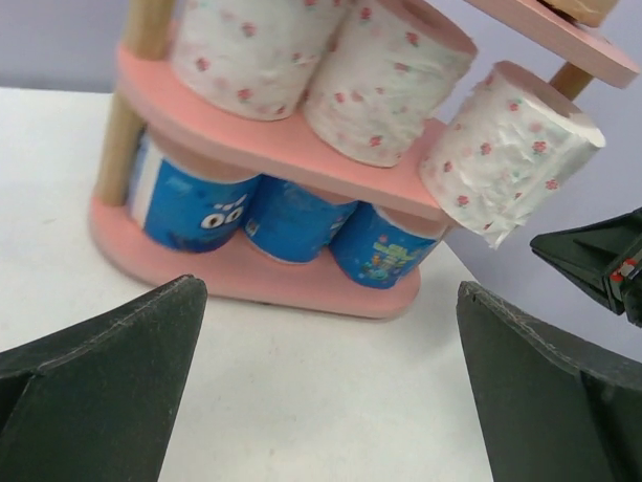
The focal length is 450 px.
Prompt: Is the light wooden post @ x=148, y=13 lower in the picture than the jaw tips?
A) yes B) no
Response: B) no

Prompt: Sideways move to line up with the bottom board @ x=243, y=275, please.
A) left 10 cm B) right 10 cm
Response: A) left 10 cm

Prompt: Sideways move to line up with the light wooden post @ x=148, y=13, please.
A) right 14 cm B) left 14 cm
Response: B) left 14 cm

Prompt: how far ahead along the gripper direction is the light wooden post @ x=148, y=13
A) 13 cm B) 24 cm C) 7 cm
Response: B) 24 cm

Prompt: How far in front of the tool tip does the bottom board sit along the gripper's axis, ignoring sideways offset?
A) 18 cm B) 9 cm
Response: A) 18 cm

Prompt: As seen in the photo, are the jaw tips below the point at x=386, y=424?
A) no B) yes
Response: A) no

